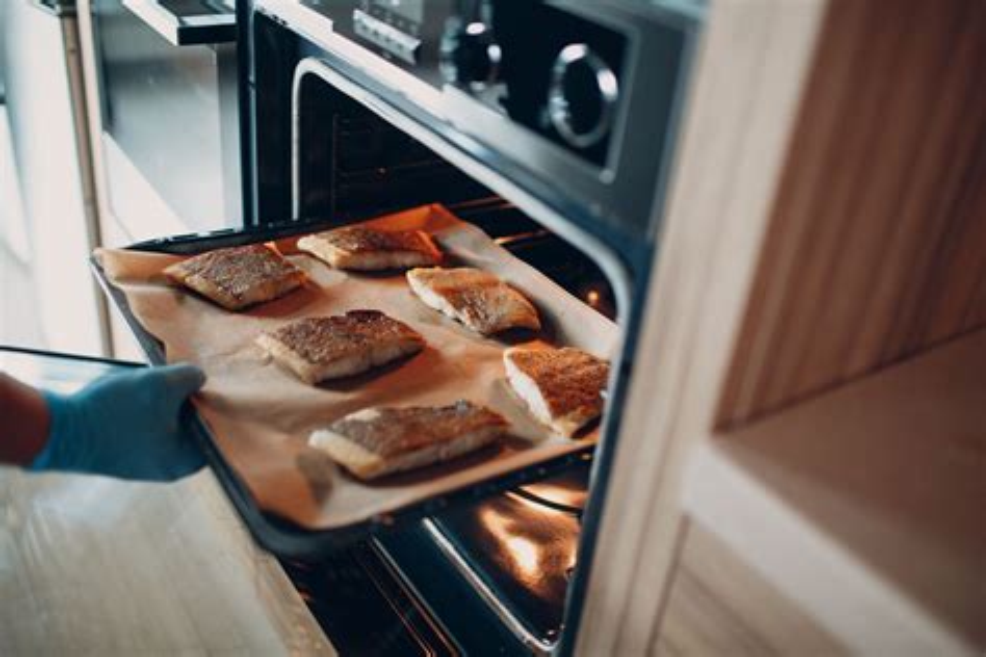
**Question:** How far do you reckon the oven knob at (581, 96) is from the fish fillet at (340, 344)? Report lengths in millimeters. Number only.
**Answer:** 343

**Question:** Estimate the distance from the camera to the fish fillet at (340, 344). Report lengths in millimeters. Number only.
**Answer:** 1117

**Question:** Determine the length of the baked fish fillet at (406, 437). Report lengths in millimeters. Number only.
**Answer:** 136

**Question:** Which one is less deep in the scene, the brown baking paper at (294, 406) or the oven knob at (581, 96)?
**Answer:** oven knob

